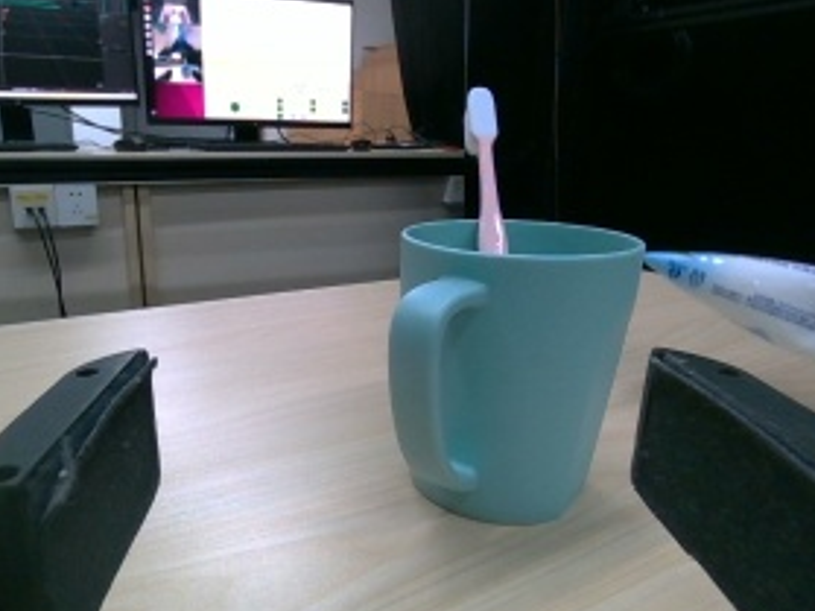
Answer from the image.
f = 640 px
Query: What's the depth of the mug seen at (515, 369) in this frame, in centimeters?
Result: ~20.5 centimeters
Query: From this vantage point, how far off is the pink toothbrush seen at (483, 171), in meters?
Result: ~0.273 meters
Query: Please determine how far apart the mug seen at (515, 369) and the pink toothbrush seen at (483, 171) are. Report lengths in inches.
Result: ~4.2 inches
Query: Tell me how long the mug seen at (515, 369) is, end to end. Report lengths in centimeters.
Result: ~12.4 centimeters
